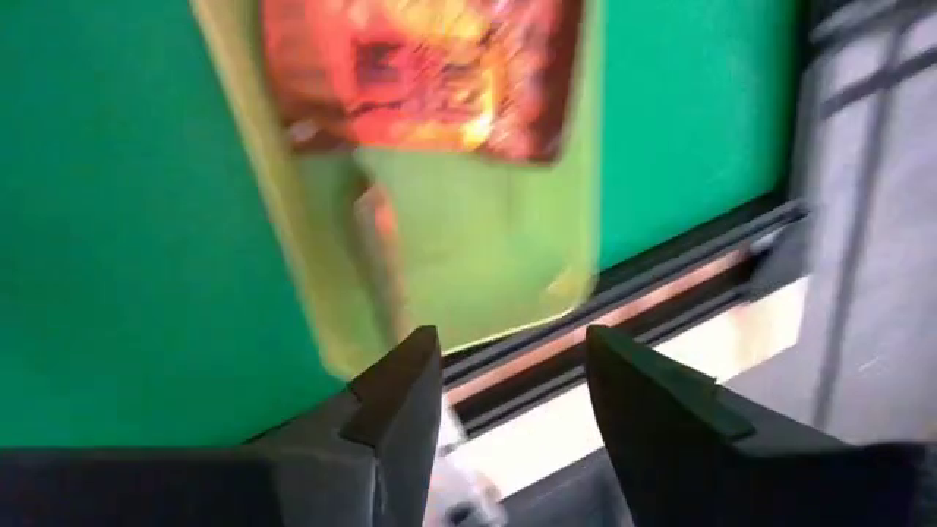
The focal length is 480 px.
up/down move to align with the orange-brown foil packet (tool frame)	up 6.1 cm
forward reach from the fingertips to the orange-brown foil packet	10.7 cm
the orange-brown foil packet left-right relation to gripper	left
